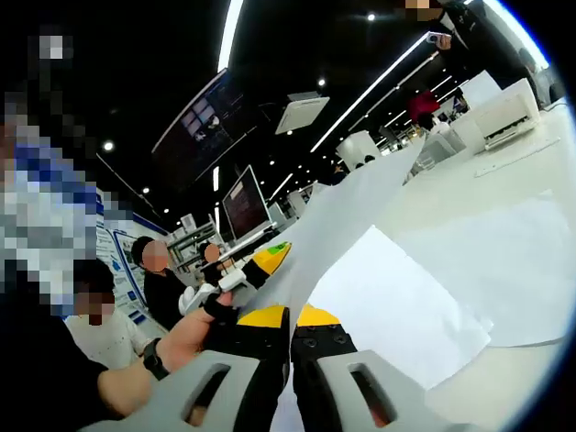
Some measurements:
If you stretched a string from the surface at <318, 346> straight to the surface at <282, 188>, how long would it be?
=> I'd say 560.1 cm.
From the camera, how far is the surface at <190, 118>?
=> Maybe 73.4 cm.
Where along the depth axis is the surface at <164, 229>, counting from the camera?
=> Somewhere near 421.9 cm.
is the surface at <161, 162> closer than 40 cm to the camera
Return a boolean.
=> false
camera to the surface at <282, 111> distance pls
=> 306.4 cm from the camera.
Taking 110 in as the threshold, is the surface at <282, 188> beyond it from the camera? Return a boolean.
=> true
